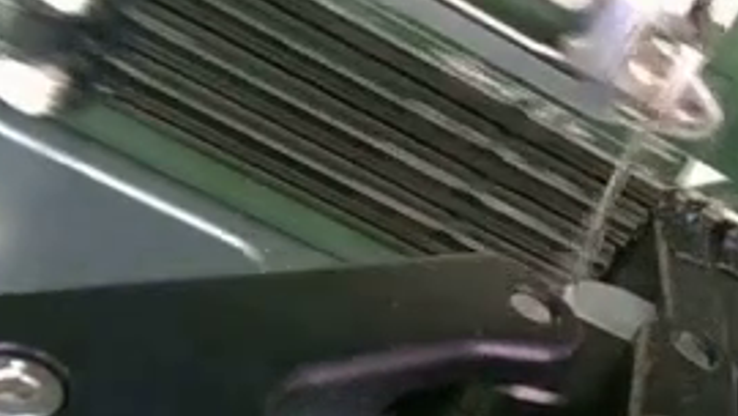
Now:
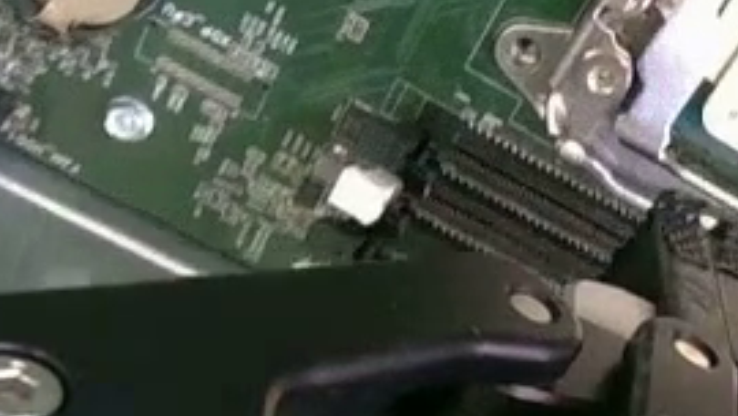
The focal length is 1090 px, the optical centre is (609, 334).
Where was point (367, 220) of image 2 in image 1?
[68, 11]
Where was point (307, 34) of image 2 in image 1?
out of view
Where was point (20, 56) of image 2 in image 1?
out of view
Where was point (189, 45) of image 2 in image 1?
out of view
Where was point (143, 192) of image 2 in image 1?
out of view
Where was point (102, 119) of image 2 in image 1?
out of view
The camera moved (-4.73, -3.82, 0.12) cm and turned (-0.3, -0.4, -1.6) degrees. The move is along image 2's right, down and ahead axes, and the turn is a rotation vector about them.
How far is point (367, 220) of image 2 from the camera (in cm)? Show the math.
In image 1: (68, 11)
Lens distortion: small
Without the rotation = (68, 11) rotated by (0.3, 0.4, 1.6) degrees = (86, -9)
Shift in x = 86 - 367 = -281 px
Pixels from centre = 86 - 609 = -523 px
Depth = (focal length · move right - pixels from centre · move ahead) / shift = (1090 · (-4.73) - (-523) · 0.12) / (-281) = (-5155.7 - (-62.76)) / (-281) = -5092.94 / (-281) = 18.1 cm
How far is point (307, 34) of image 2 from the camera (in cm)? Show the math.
In image 1: out of view, so can't triangulate
Depth by eye ≈ 17.7 cm
